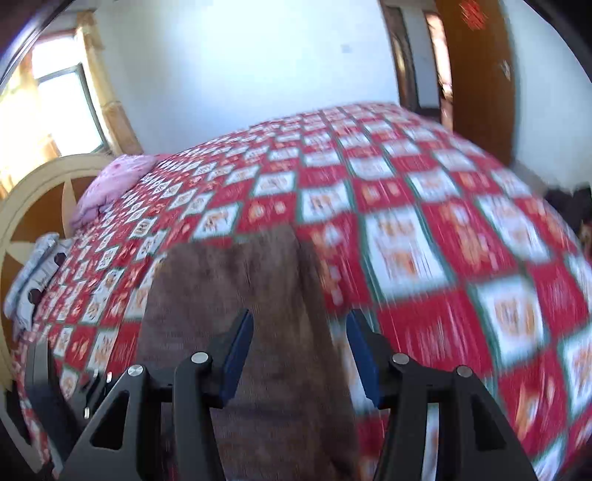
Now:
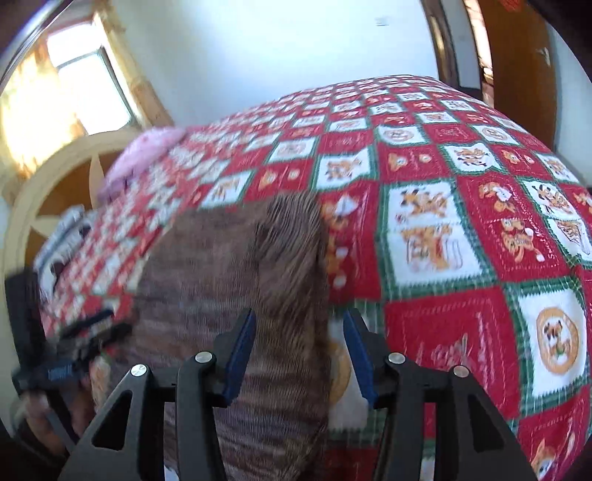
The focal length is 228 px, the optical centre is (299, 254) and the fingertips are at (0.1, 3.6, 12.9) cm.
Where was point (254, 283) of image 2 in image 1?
[255, 303]
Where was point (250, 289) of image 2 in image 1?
[254, 307]
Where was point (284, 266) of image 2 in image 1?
[282, 286]
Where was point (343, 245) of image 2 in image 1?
[334, 267]
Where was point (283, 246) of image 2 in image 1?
[279, 271]
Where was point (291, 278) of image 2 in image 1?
[289, 294]
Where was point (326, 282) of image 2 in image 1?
[323, 297]
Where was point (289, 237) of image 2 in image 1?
[285, 263]
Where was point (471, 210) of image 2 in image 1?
[435, 231]
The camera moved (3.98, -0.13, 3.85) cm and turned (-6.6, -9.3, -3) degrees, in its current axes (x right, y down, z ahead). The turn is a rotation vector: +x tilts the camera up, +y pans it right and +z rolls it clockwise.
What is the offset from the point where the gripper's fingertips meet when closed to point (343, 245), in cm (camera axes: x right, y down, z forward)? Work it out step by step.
In image 1: (334, 267)
Lens distortion: small
Corrected for the turn = (334, 267) rotated by (6.6, 9.3, 3) degrees = (373, 244)
Parallax in x = 373 - 343 = 30 px
Pixels from centre = 373 - 299 = 74 px
Depth = (focal length · move right - pixels from centre · move ahead) / parallax = (228 · 3.98 - 74 · 3.85) / 30 = (907.44 - 284.9) / 30 = 622.54 / 30 = 20.8 cm
Right of the camera = (x - centre x) · depth / focal length = (343 - 299) · 20.8 / 228 = 4.0 cm
Down from the camera = (y - centre y) · depth / focal length = (245 - 254) · 20.8 / 228 = -0.8 cm
Offset = (right, down, depth) - fingertips = (4.0, -0.8, 20.8) - (0.1, 3.6, 12.9) = (3.9, -4.4, 7.9) cm
Would closing now pinch that exact spot? no
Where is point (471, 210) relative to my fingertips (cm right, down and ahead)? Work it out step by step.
In image 1: (435, 231)
Lens distortion: too large to triangulate
Estimated depth ≈ 17.7 cm
Right of the camera ≈ 17.3 cm
Down from the camera ≈ -4.4 cm
Offset = (right, down, depth) - fingertips = (17.3, -4.4, 17.7) - (0.1, 3.6, 12.9) = (17.2, -8.0, 4.8) cm
Would closing now pinch that exact spot? no
